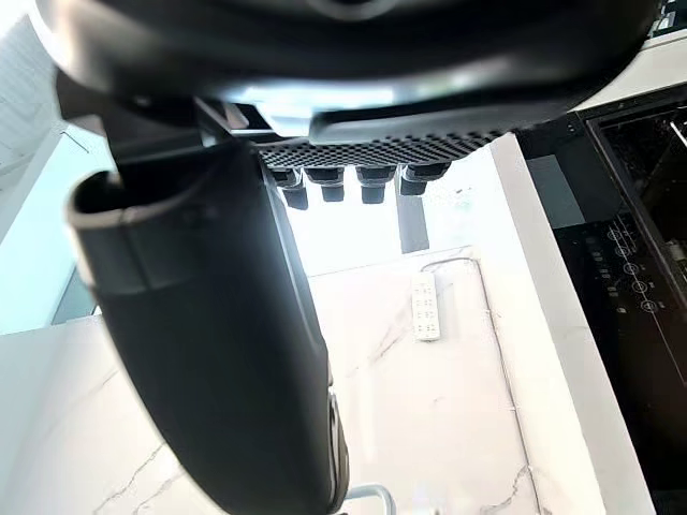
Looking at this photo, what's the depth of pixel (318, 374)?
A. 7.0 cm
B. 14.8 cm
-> A
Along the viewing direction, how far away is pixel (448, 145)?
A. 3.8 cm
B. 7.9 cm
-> B
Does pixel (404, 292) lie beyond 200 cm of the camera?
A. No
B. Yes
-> A
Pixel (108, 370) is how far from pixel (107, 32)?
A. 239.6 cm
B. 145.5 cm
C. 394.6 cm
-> B
